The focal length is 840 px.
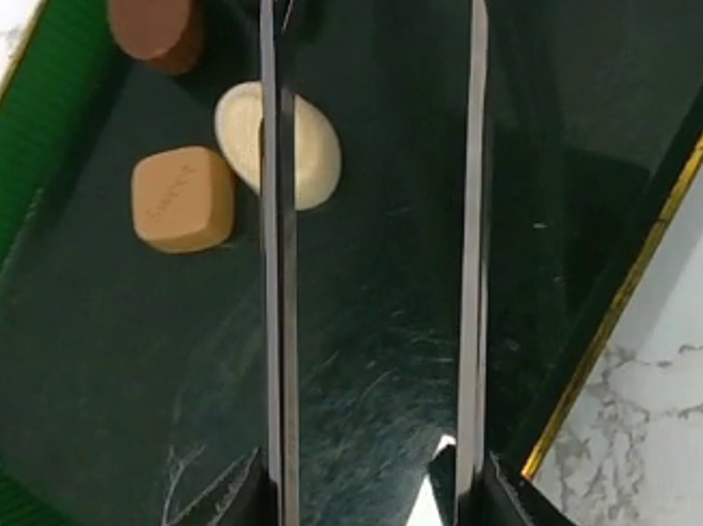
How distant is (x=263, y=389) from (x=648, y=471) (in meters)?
0.099

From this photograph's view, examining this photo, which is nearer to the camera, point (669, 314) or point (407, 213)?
point (669, 314)

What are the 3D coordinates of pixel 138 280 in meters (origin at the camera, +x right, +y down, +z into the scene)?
(-0.061, 0.005, 0.244)

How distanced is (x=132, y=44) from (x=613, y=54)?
12.5 centimetres

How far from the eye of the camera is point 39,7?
24.7 cm

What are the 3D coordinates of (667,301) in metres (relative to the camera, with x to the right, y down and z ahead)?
(0.073, 0.009, 0.191)

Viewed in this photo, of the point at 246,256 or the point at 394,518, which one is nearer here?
the point at 394,518

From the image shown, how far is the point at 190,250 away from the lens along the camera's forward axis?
23.4 centimetres

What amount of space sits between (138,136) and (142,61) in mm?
27

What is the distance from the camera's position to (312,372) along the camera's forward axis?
0.219 m

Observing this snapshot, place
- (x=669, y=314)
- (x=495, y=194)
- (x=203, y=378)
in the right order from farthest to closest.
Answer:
1. (x=203, y=378)
2. (x=495, y=194)
3. (x=669, y=314)

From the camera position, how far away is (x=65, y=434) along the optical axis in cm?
24.3

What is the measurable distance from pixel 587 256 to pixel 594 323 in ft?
0.054

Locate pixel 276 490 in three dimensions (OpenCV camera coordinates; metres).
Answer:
(-0.013, 0.038, 0.138)

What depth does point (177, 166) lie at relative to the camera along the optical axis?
9.09 inches

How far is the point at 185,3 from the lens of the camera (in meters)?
0.232

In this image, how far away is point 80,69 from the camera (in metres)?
0.260

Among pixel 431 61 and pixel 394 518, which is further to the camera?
pixel 431 61

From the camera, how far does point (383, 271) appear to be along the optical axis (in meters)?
0.217

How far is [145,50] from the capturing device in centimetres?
23.3

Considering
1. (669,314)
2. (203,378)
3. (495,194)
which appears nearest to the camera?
(669,314)

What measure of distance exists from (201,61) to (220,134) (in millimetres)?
34

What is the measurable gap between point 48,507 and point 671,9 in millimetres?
212
